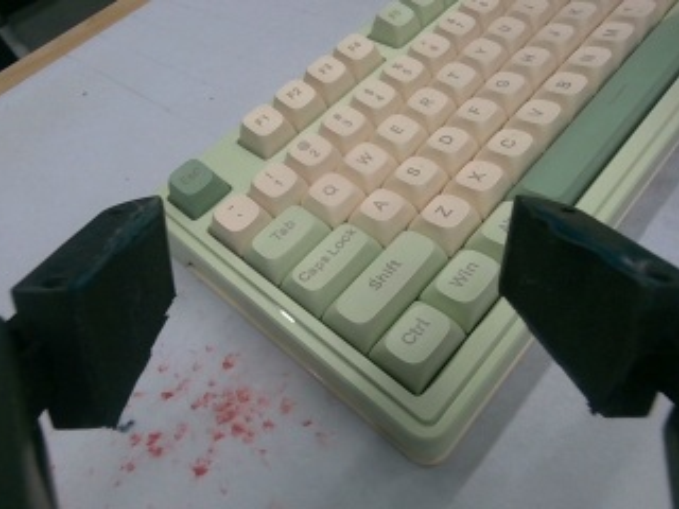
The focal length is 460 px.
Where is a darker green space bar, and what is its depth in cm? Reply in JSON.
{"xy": [565, 170], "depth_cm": 15.0}
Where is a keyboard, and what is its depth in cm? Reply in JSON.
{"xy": [484, 100], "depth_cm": 17.5}
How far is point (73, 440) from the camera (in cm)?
16.2
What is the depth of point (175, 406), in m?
0.161
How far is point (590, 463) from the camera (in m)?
0.124
